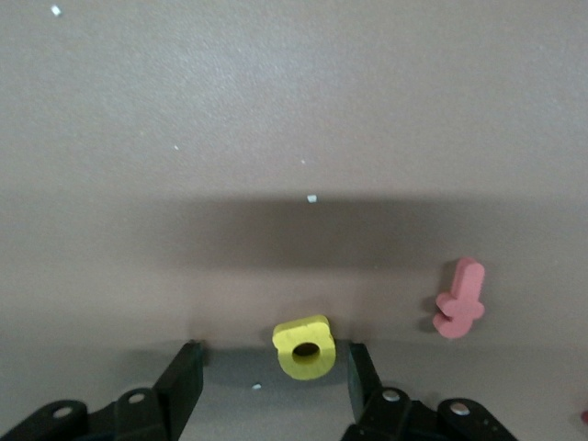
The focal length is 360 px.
Camera distance of the point at (x=309, y=306)? In cm, please. Number only.

15.0

Tell me the distance between the point at (x=228, y=80) and the point at (x=163, y=378). In cm, please. Number only.

11.0

Distance, the point at (x=309, y=306) to the point at (x=471, y=274)? In cm, please. Number only.

6.7

